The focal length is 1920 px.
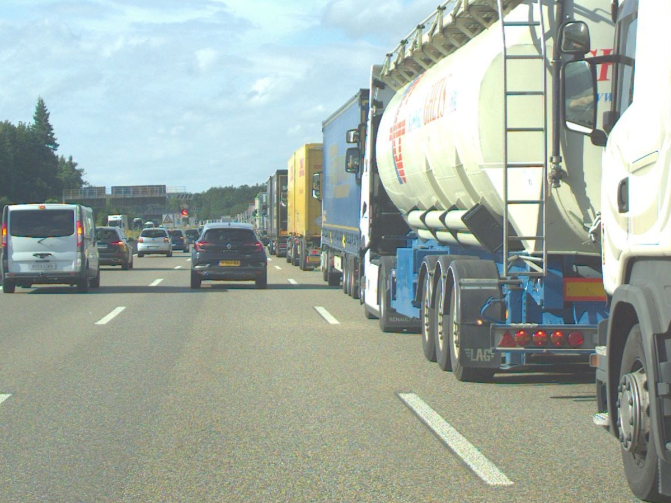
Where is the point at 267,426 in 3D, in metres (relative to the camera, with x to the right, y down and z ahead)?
(-0.51, 1.31, 14.49)

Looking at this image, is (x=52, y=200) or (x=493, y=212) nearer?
(x=493, y=212)

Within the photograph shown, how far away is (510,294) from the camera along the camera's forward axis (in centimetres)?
1796

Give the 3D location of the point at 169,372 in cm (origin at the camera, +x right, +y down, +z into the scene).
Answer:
(-170, 123, 1953)

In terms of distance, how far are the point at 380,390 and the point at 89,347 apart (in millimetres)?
6742

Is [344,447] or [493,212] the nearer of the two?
[344,447]

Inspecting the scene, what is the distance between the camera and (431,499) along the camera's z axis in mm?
10669

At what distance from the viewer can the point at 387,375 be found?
63.1 feet

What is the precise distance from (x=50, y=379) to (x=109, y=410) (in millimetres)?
3198

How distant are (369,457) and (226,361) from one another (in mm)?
8663

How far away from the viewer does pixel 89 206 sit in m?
41.0

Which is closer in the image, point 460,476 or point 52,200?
point 460,476

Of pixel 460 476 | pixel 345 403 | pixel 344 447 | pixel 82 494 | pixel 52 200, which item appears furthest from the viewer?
pixel 52 200

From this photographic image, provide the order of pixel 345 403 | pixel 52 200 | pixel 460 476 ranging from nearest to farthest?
pixel 460 476 → pixel 345 403 → pixel 52 200

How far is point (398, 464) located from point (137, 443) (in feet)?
6.62

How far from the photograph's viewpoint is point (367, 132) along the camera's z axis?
30.9 metres

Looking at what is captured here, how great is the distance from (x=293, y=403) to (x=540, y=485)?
541cm

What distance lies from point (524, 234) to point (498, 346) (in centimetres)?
105

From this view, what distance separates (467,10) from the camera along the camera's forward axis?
66.2ft

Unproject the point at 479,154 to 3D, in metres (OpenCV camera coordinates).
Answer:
(1.37, -0.91, 18.21)

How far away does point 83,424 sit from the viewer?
14.5 metres

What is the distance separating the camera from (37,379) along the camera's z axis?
18606 millimetres

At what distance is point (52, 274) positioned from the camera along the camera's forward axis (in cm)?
4067
